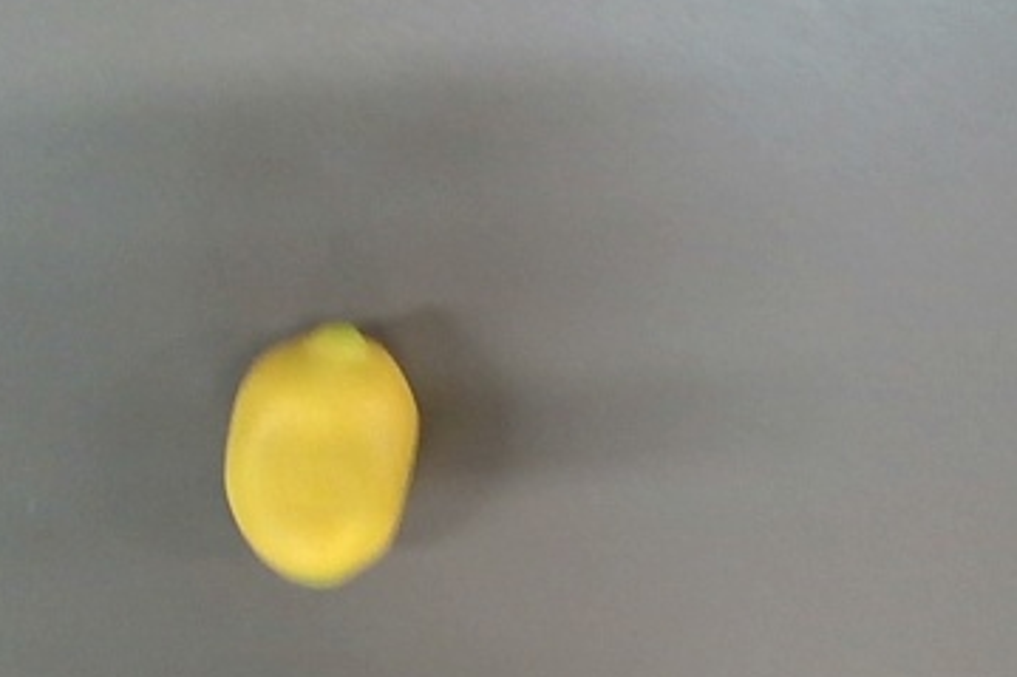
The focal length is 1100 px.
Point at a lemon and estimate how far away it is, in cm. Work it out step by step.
Pixel: (324, 434)
Edges: (300, 582), (340, 324)
Size in the image = √((340 - 300)² + (582 - 324)²) = 261 px
True size ≈ 9.0 cm
Depth = focal length · true size / size in the image = 1100 · 9.0 / 261 = 37.9 cm
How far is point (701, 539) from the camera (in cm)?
42.9
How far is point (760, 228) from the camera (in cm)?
39.1
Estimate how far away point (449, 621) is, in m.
0.435
